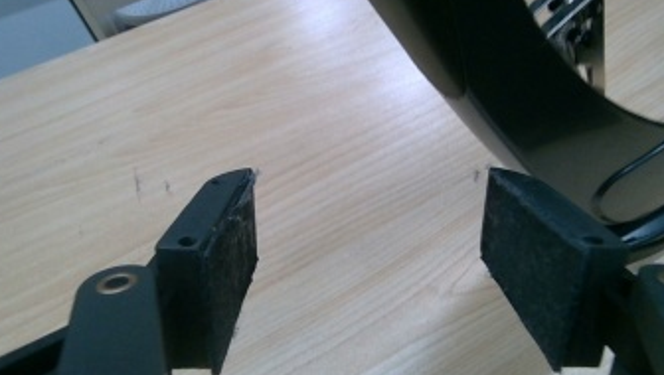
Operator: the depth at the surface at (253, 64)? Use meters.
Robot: 0.398m.
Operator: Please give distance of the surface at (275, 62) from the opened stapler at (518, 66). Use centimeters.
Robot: 31.5cm.
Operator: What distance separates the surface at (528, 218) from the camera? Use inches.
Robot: 3.4in.
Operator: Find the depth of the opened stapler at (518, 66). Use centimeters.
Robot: 10.9cm.
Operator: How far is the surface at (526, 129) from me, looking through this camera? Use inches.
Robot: 4.7in.
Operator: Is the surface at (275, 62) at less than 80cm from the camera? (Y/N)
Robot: Y.
